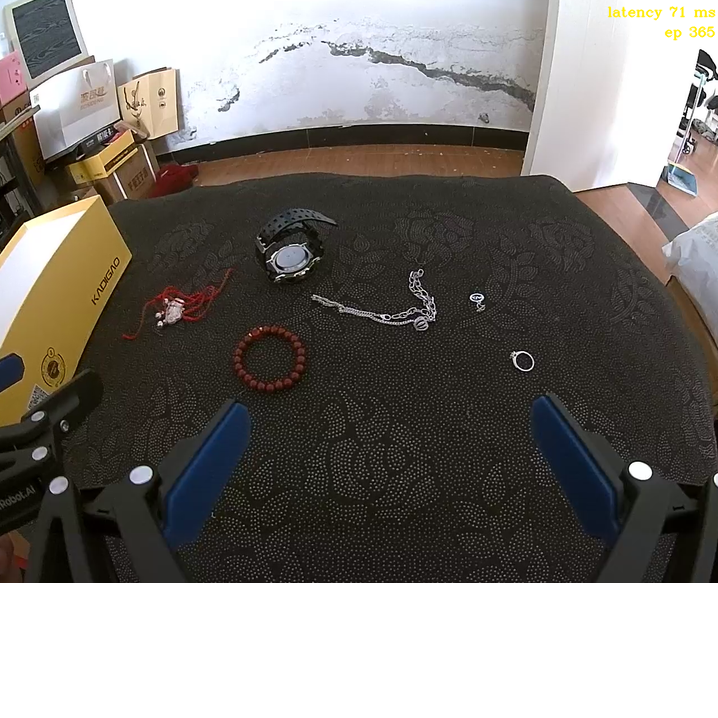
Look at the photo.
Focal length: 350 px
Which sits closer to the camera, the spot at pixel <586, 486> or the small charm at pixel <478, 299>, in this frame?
spot at pixel <586, 486>
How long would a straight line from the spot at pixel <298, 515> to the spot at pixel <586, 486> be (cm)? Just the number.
19.8
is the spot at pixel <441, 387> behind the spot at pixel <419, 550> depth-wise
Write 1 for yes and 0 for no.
1
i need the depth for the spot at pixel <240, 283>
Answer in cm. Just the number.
35.2
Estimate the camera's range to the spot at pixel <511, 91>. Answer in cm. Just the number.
128.2
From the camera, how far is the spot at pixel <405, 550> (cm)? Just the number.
17.5
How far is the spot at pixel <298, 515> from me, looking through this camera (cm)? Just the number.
19.7
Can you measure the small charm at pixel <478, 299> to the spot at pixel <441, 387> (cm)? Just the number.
10.0
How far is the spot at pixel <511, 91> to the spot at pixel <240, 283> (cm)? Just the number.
154.7
